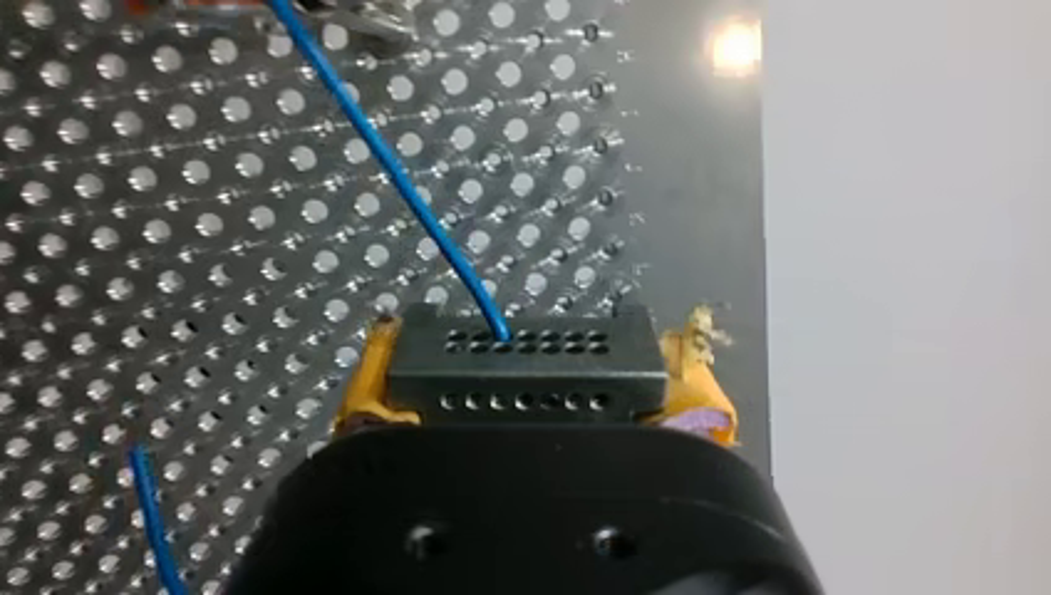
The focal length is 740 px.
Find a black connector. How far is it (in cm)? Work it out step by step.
Location: (521, 355)
Endpoints: (390, 364), (663, 367)
Apparent size = √((663 - 390)² + (367 - 364)²) = 273 px
Physical size ≈ 4.2 cm
Distance from the camera = focal length · physical size / apparent size = 740 · 4.2 / 273 = 11.4 cm
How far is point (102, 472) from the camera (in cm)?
31.4
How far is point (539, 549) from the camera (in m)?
0.069
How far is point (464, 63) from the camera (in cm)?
27.2
